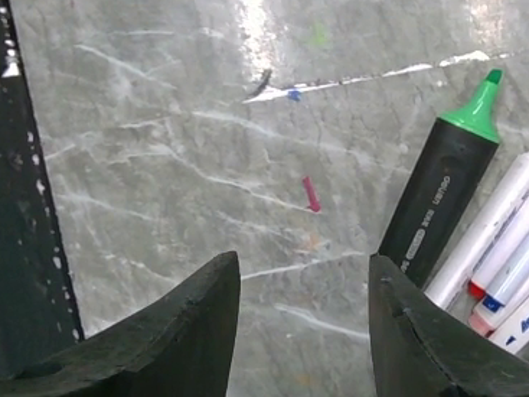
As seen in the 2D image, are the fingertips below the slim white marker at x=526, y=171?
yes

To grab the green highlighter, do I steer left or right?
right

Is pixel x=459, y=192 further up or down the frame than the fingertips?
up

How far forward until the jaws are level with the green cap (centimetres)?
8.9 cm

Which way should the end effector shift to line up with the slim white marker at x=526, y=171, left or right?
right

